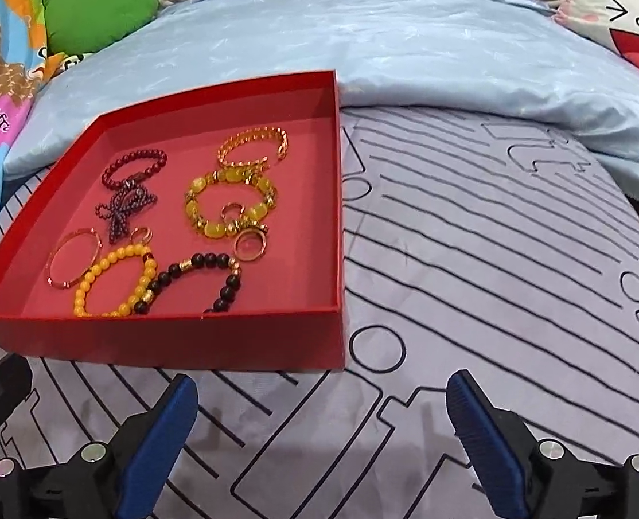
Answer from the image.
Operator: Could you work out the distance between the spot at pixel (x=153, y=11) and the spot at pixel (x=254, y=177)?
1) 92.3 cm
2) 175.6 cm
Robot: 1) 92.3 cm
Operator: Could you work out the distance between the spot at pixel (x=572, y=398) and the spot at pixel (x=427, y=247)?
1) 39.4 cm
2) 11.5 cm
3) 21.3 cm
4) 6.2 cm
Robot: 2) 11.5 cm
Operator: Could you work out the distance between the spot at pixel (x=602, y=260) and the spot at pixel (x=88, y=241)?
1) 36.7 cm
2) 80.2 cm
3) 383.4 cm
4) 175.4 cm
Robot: 1) 36.7 cm
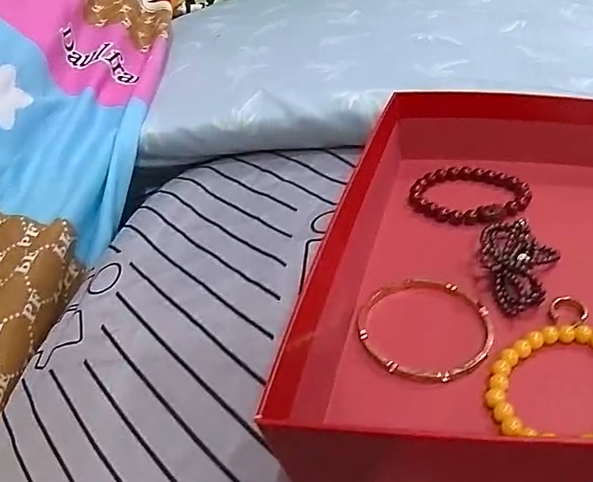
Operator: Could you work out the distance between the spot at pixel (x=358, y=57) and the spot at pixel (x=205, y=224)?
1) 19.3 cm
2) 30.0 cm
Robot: 1) 19.3 cm
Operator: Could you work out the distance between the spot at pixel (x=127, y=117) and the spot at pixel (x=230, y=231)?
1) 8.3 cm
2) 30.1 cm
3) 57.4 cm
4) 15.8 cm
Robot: 4) 15.8 cm
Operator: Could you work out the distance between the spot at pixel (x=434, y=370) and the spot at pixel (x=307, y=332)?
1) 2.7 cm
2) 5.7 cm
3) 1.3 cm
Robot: 2) 5.7 cm
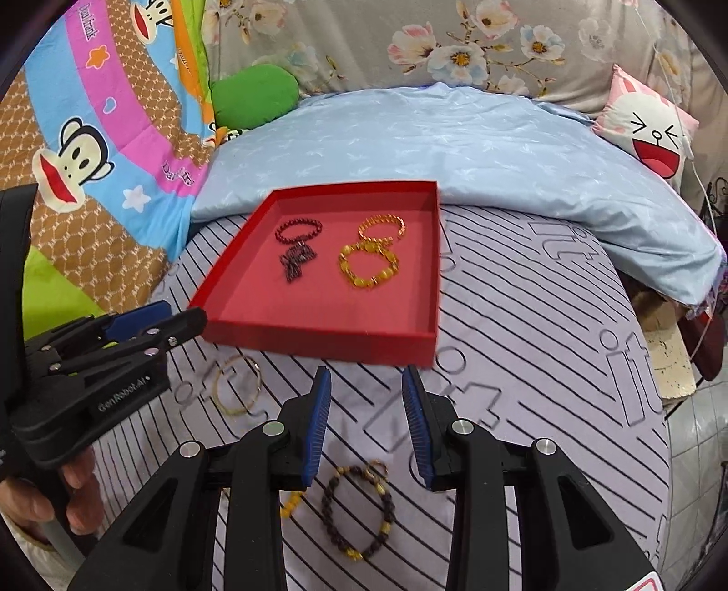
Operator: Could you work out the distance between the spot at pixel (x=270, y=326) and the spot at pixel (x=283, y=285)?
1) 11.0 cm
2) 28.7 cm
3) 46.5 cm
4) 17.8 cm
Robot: 1) 11.0 cm
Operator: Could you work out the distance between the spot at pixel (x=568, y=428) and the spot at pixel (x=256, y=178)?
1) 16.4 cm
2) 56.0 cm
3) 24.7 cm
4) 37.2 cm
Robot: 2) 56.0 cm
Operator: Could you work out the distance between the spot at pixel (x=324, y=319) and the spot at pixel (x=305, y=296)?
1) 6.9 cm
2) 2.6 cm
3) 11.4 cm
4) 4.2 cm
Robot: 4) 4.2 cm
